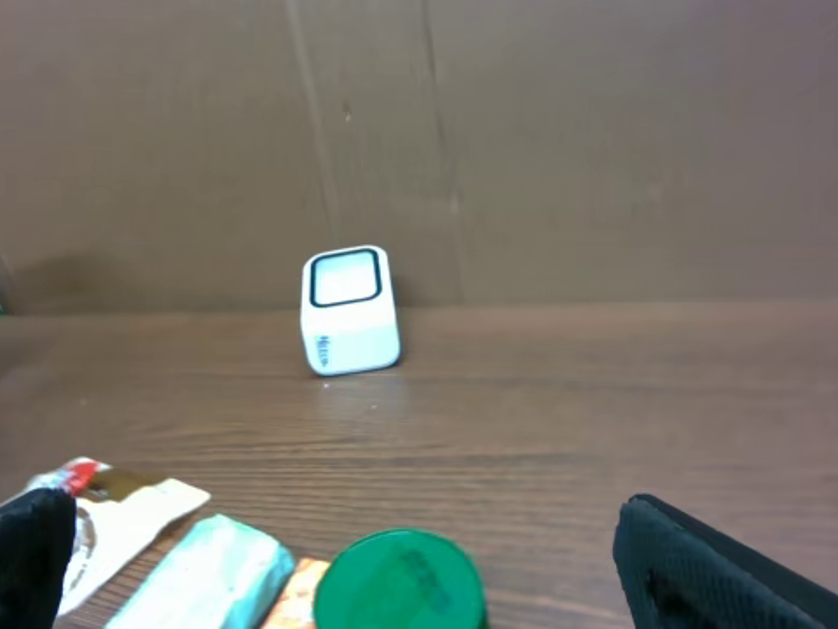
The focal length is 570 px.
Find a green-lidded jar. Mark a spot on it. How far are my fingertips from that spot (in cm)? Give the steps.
Where the fingertips would meet: at (346, 520), depth ≈ 9.5 cm
Green-lidded jar: at (400, 582), depth ≈ 21.8 cm
Forward = object depth − fingertip depth = 21.8 − 9.5 = 12.3 cm
Right of the fingertips ≈ 2.1 cm
Down from the fingertips ≈ 7.0 cm
Distance = √(forward² + right² + down²) = √(12.3² + 2.1² + 7.0²) = 14.3 cm
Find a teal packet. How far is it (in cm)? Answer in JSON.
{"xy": [210, 587], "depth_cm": 30.4}
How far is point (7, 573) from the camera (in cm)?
7.8
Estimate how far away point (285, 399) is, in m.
0.529
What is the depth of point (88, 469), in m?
0.425
